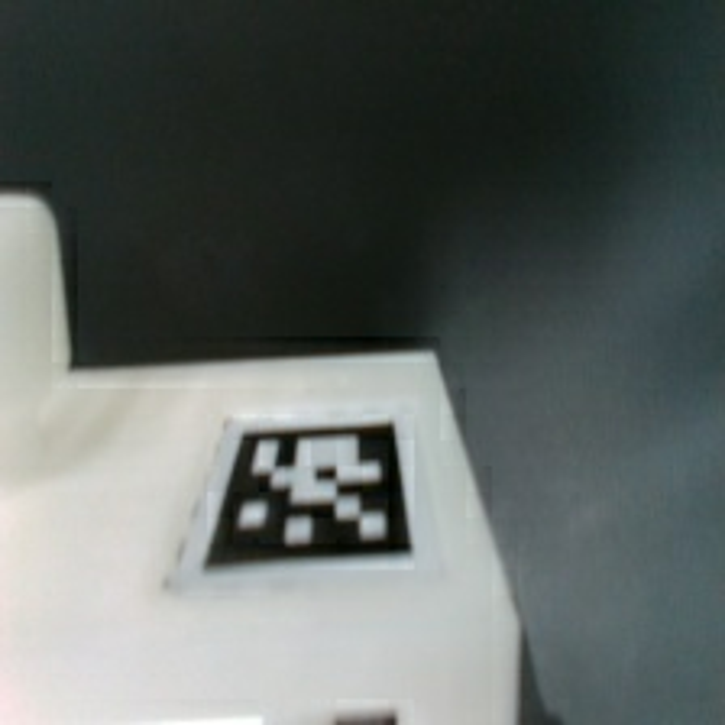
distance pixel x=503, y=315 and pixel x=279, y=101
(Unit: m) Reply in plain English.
Pixel x=503, y=315 and pixel x=279, y=101 are 0.050 m apart.
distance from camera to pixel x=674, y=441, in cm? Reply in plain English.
The distance between the lens and pixel x=674, y=441 is 11.1 cm.
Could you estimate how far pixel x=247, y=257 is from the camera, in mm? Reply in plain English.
From the lens, pixel x=247, y=257 is about 99 mm away.
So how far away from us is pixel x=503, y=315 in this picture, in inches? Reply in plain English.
The range from the camera to pixel x=503, y=315 is 4.1 in.
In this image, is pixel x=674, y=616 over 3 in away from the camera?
Yes
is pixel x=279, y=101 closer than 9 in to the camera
Yes
